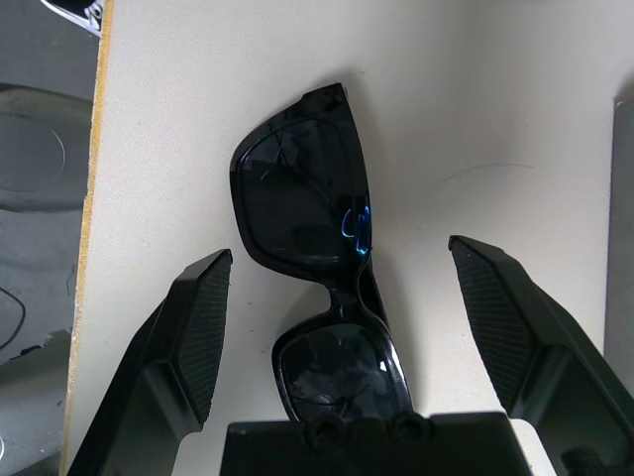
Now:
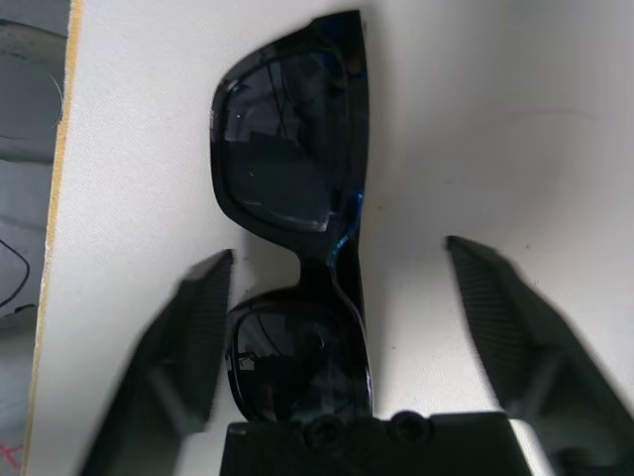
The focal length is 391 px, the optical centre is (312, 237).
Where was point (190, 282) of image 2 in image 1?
on the gripper
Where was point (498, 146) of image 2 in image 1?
[463, 189]
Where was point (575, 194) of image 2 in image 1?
[528, 224]
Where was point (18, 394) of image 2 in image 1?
[29, 435]
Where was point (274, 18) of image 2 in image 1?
[271, 98]
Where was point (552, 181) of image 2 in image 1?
[509, 215]
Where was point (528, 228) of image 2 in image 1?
hidden
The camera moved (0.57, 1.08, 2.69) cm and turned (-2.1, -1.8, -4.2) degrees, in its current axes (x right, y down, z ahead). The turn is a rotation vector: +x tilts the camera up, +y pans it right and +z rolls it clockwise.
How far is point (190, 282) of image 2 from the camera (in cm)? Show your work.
In image 1: it moves with the camera, so can't triangulate
Depth ~ 10.2 cm
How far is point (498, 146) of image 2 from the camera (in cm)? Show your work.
In image 1: (463, 189)
Lens distortion: small
Corrected for the turn = (463, 189) rotated by (2.1, 1.8, 4.2) degrees = (482, 186)
Parallax in y = 186 - 146 = 40 px
Pixels from centre = 186 - 237 = -51 px
Depth = (focal length * move down - pixels from centre * move ahead) / parallax = (391 * 1.08 - (-51) * 2.69) / 40 = (422.28 - (-137.19)) / 40 = 559.47 / 40 = 14.0 cm
